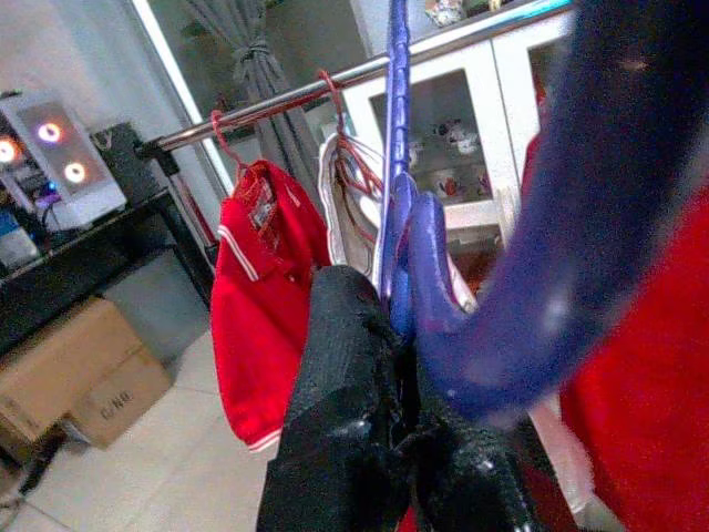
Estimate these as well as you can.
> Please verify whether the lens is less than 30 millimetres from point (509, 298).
no
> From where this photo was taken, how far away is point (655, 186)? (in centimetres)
6.3 centimetres
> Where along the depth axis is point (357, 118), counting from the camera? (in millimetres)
991 millimetres
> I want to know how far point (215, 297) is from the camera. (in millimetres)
471 millimetres
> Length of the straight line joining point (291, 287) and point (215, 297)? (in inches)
4.0 inches
